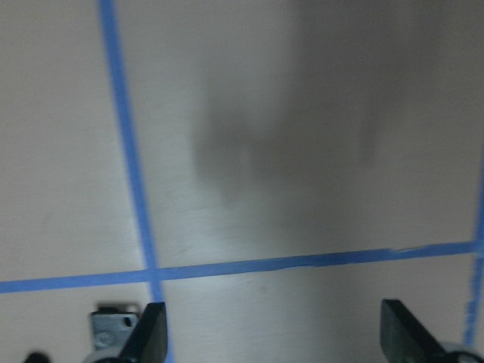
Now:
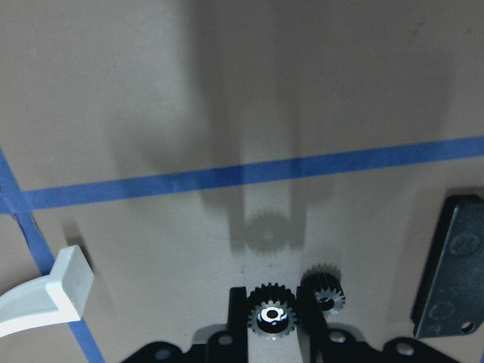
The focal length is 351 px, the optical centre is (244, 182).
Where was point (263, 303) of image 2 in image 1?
out of view
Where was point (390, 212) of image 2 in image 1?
[70, 314]
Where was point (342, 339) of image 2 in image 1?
on the gripper
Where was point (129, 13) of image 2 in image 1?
out of view
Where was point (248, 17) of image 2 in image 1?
out of view
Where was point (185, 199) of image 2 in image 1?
out of view
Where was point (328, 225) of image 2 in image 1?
[36, 320]
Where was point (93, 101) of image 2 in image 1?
out of view
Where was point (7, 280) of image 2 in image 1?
out of view
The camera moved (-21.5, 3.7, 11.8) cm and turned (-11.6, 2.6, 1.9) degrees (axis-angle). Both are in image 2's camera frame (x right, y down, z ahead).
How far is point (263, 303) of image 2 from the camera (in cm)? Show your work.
Same point in image 1: out of view, so can't triangulate
Estimated depth ≈ 15.0 cm
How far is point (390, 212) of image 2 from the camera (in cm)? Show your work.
Same point in image 1: (70, 314)
Lens distortion: small
Corrected for the turn = (70, 314) rotated by (11.6, -2.6, -1.9) degrees = (63, 245)
Disparity in x = 63 − 390 = -327 px
Pixels from centre = 63 − 244 = -181 px
Depth = (focal length × move right − pixels from centre × move ahead) ÷ disparity = (351 × (-21.5) − (-181) × 11.8) ÷ (-327) = (-7546.5 − (-2135.8)) ÷ (-327) = -5410.7 ÷ (-327) = 16.5 cm
